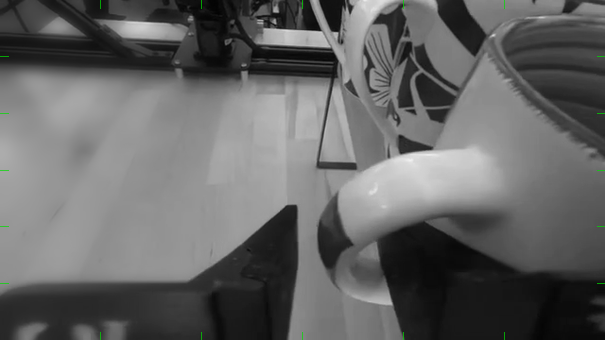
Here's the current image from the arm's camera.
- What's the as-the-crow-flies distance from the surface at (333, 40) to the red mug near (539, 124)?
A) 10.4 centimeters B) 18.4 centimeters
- B) 18.4 centimeters
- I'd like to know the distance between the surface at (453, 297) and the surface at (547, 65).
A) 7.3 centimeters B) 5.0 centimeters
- A) 7.3 centimeters
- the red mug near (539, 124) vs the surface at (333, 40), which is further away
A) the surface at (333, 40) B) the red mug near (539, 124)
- A) the surface at (333, 40)
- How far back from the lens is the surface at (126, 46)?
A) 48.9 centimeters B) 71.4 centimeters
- A) 48.9 centimeters
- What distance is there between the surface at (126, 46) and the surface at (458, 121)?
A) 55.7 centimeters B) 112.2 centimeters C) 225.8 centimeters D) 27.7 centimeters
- A) 55.7 centimeters
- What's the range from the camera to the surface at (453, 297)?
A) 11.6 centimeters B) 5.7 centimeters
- B) 5.7 centimeters
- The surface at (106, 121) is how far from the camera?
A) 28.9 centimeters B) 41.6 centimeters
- B) 41.6 centimeters
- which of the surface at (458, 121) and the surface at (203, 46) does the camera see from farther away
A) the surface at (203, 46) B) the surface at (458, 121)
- A) the surface at (203, 46)
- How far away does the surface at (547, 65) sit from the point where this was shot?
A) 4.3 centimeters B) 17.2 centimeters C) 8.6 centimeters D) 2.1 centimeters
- C) 8.6 centimeters
